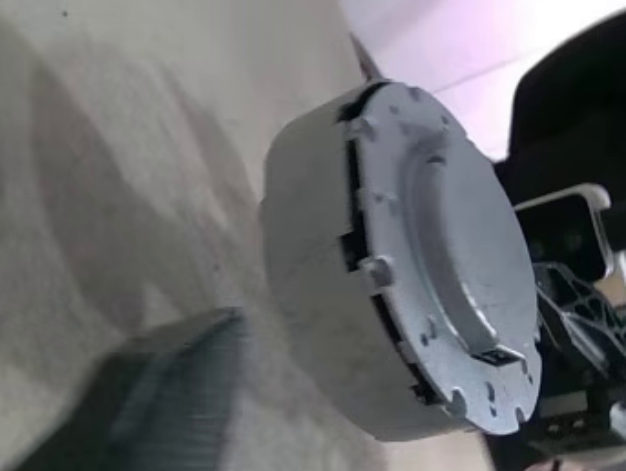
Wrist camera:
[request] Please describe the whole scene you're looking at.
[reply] A round grey metal object with a notched rim and a raised curved section on its face sits over a pale surface with soft shadows. A dark, blurry finger reaches in from the lower left. Black and silver equipment is at the right, and the upper right corner is bright with a pinkish tint.
[request] How far do you reckon the point near (446,256) is from the point at (37,72), in cm? Digits only.
[reply] 12.4
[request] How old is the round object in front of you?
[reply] I can't tell its age from a photo.
[request] What's the distance from my viewpoint to the point near (446,256), in cm? Digits only.
[reply] 14.8
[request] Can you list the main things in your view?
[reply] A round grey metal object, a dark blurry gripper finger, black and silver equipment, a pale surface.
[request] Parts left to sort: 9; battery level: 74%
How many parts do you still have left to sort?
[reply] I have 9 parts left to sort.
